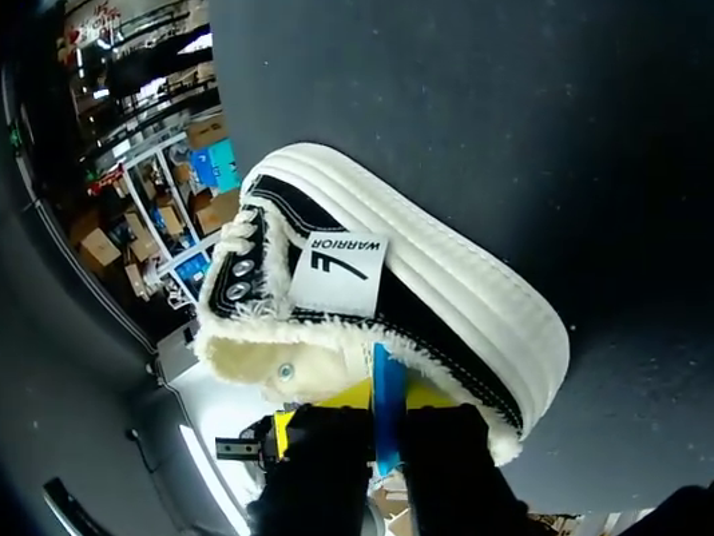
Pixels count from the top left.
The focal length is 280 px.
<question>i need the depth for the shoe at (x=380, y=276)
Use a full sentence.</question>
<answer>The z-distance from the camera to the shoe at (x=380, y=276) is 4.2 in.</answer>
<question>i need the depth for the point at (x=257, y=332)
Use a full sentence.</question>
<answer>The z-distance from the camera to the point at (x=257, y=332) is 3.9 in.</answer>
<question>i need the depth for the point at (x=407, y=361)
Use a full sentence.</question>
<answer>The z-distance from the camera to the point at (x=407, y=361) is 3.5 in.</answer>
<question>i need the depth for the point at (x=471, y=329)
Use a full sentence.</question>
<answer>The z-distance from the camera to the point at (x=471, y=329) is 3.5 in.</answer>
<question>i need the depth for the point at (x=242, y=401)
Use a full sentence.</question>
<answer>The z-distance from the camera to the point at (x=242, y=401) is 119.6 in.</answer>
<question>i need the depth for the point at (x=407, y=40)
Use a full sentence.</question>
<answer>The z-distance from the camera to the point at (x=407, y=40) is 3.1 in.</answer>
